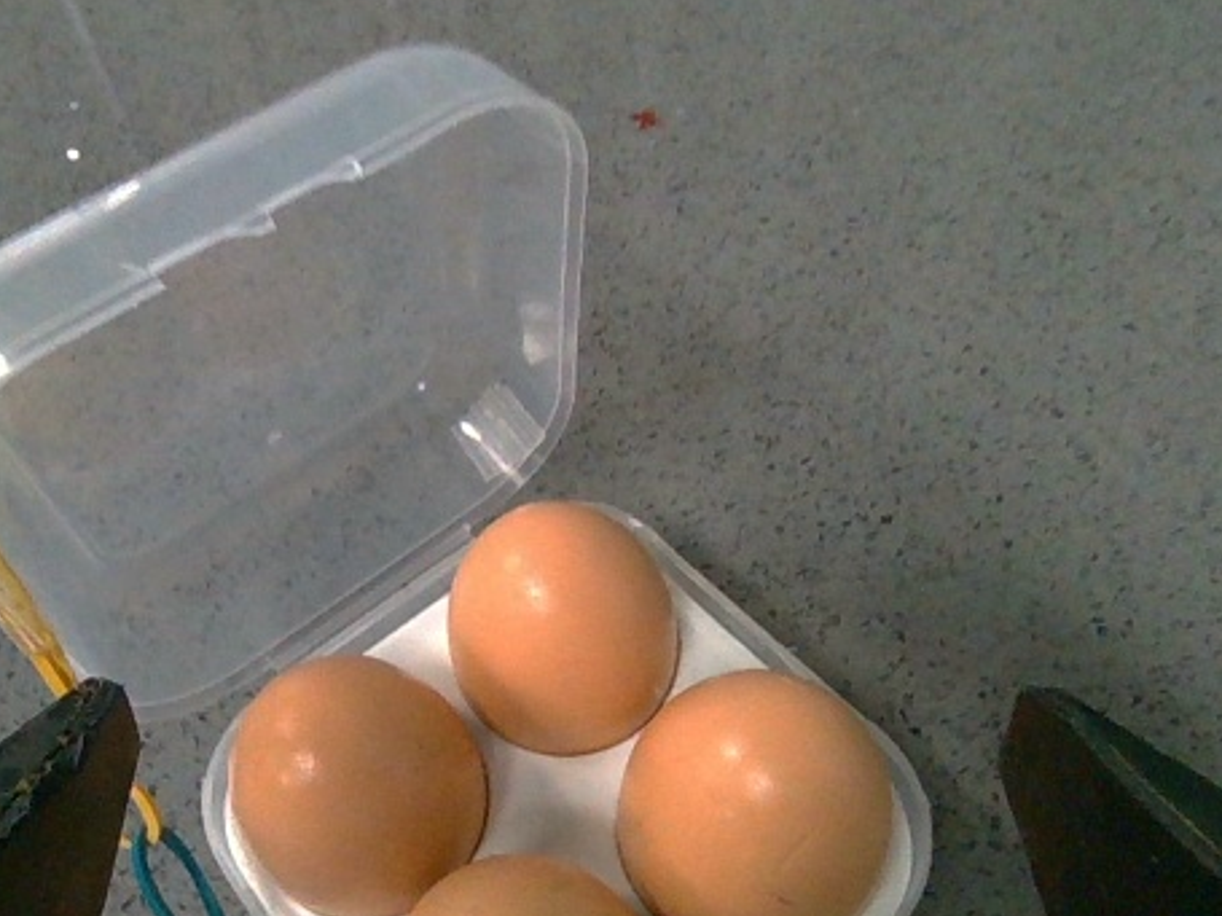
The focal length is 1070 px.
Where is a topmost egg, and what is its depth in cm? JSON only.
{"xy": [559, 597], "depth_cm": 18.2}
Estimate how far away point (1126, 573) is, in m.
0.233
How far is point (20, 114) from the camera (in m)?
0.429
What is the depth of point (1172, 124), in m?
0.329
